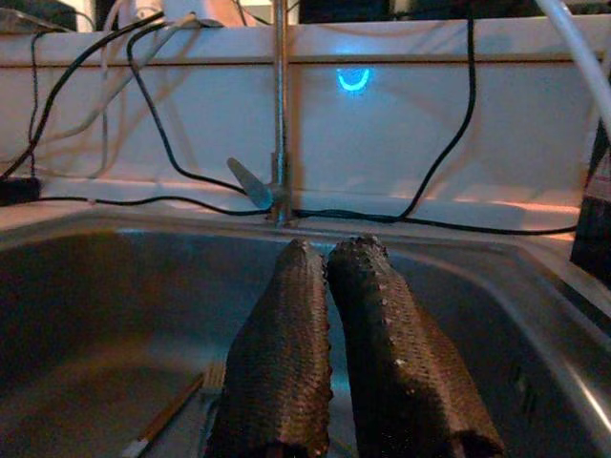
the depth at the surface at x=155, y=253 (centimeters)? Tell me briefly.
The range from the camera to the surface at x=155, y=253 is 46 cm.
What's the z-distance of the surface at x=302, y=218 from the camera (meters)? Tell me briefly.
Looking through the camera, the surface at x=302, y=218 is about 0.49 m away.
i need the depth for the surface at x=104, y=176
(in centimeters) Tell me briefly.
The surface at x=104, y=176 sits 57 cm from the camera.
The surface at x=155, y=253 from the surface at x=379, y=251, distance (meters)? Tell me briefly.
The distance separating the surface at x=155, y=253 and the surface at x=379, y=251 is roughly 0.42 m.
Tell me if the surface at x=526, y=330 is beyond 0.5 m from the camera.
nope
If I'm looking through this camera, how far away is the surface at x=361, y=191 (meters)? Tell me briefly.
In camera coordinates, the surface at x=361, y=191 has a depth of 0.50 m.
